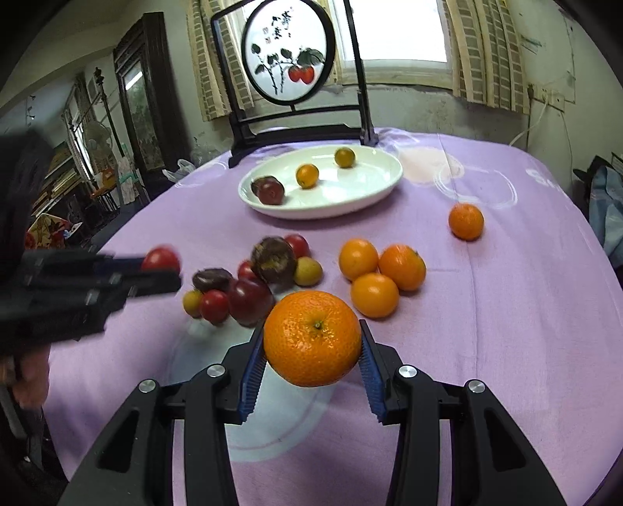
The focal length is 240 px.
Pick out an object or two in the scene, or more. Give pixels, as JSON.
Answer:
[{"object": "black-framed round painted screen", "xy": [290, 55]}]

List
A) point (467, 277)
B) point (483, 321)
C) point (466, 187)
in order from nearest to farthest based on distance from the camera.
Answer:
1. point (483, 321)
2. point (467, 277)
3. point (466, 187)

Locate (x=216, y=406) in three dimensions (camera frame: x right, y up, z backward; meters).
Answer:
(-0.030, -0.044, -0.061)

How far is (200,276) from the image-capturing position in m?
0.224

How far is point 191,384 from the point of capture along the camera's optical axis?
0.066m

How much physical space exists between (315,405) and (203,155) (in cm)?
170.3

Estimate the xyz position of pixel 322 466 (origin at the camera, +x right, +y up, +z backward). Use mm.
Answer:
(6, -126, -111)

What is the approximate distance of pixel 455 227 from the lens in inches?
9.15

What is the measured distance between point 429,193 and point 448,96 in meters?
0.843

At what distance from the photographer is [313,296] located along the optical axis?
0.343ft

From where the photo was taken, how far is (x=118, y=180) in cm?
139.1

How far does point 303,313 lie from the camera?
9.6 centimetres

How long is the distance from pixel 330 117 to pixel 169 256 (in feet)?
3.773

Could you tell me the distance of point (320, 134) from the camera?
499 millimetres

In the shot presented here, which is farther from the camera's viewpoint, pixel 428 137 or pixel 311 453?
pixel 428 137

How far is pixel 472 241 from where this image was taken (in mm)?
229

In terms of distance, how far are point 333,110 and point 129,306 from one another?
20.65 inches

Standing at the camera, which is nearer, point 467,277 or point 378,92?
point 467,277
